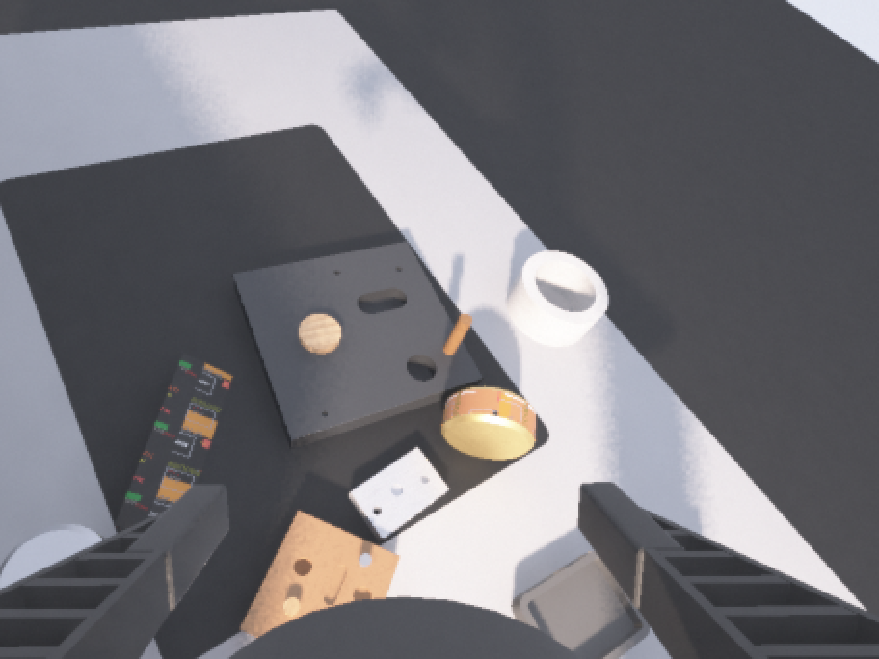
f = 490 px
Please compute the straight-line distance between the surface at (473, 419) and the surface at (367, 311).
0.19 m

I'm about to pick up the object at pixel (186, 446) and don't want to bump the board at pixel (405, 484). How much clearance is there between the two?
0.13 m

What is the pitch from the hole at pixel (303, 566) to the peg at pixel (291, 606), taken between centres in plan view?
0.03 m

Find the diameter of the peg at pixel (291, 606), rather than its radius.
0.01 m

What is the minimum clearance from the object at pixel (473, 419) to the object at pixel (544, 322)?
0.13 m

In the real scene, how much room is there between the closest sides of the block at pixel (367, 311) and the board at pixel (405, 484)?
0.04 m

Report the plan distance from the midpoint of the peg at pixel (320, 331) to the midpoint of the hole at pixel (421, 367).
0.11 m

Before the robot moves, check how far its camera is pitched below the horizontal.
52 degrees

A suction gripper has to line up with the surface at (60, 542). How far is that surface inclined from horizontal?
0 degrees

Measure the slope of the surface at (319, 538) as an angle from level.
0 degrees

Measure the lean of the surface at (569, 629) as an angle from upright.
90 degrees

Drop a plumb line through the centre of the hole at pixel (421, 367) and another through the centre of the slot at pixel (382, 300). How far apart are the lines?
0.09 m

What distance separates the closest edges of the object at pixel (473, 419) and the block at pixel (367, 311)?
0.02 m

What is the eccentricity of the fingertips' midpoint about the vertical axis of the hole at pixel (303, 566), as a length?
0.03 m

